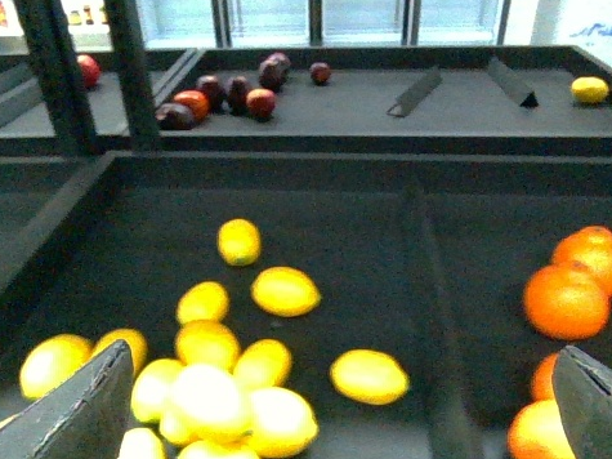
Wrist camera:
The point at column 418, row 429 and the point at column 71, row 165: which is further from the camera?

point at column 71, row 165

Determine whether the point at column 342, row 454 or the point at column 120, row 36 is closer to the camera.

point at column 342, row 454

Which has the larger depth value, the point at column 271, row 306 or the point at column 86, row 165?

point at column 86, row 165

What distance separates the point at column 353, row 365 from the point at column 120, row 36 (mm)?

725

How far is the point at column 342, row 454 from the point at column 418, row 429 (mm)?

85

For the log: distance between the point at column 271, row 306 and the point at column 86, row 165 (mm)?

499

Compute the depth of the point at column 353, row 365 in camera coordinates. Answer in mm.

570

